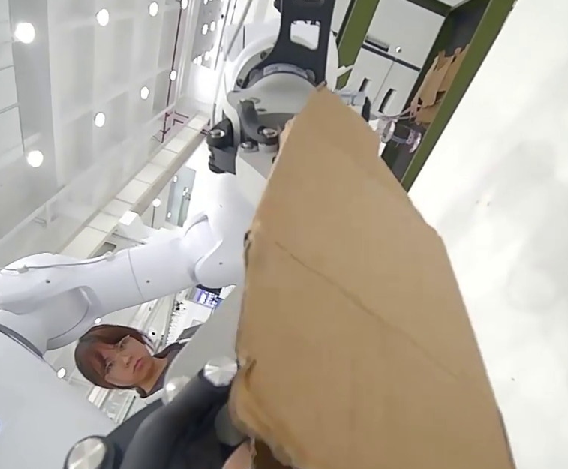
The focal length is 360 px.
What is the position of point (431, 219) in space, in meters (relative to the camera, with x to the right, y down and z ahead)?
(0.212, -0.022, 0.528)

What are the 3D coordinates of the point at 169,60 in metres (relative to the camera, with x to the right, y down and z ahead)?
(-2.242, -3.360, 7.139)

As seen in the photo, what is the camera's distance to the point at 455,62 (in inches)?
36.93

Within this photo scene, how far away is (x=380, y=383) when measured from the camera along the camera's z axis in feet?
0.235

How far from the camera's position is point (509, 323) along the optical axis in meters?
0.316

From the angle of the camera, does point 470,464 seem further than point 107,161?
No

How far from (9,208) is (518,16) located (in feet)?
18.979

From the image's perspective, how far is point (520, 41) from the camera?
1.441ft

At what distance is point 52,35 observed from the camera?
4542mm

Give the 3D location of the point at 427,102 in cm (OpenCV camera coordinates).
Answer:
(39.7, -37.0, 103.2)

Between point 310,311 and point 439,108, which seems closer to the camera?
point 310,311

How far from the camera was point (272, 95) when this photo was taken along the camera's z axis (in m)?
0.221

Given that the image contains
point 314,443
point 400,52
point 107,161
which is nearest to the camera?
point 314,443

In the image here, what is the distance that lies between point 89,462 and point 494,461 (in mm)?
84

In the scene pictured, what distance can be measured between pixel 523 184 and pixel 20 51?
583.2cm

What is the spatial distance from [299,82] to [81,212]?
6.596 metres

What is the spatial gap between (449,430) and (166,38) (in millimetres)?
8045

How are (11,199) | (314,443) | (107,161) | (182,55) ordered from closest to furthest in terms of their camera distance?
(314,443)
(11,199)
(107,161)
(182,55)

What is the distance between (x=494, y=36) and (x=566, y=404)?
91.3 cm

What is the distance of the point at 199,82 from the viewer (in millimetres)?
7392

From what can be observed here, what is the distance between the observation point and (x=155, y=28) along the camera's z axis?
6.464 m

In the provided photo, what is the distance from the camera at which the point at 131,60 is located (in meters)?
6.194

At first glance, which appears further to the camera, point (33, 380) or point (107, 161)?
point (107, 161)
